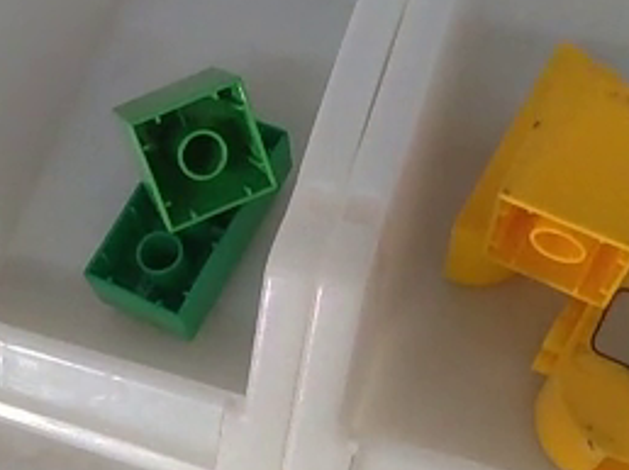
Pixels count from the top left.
To set a cup down right next to the yellow lego at (564, 203), which side of the image should it go on, left or right?
A) left
B) right
B
Suppose a light puff of air blows the yellow lego at (564, 203) slightly toward the camera's right. Do the yellow lego at (564, 203) and the green lego at (196, 140) end up closer together or further apart?
A) further apart
B) closer together
A
If the left half of the photo were blacked out, could you still see the green lego at (196, 140)?
A) yes
B) no
B
